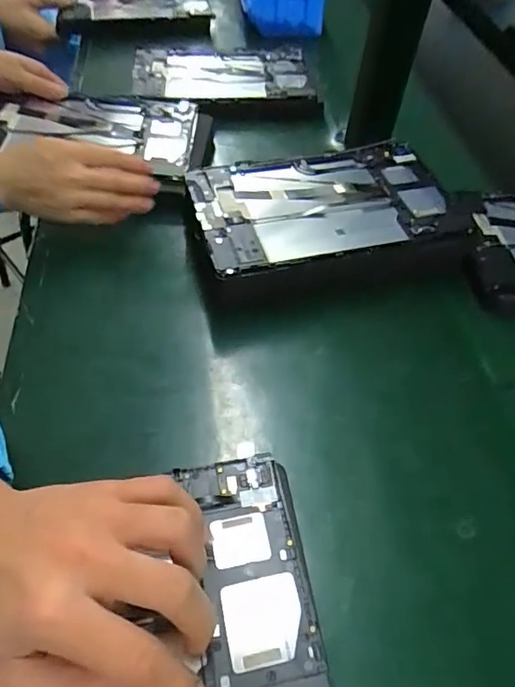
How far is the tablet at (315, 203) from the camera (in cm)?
46.6
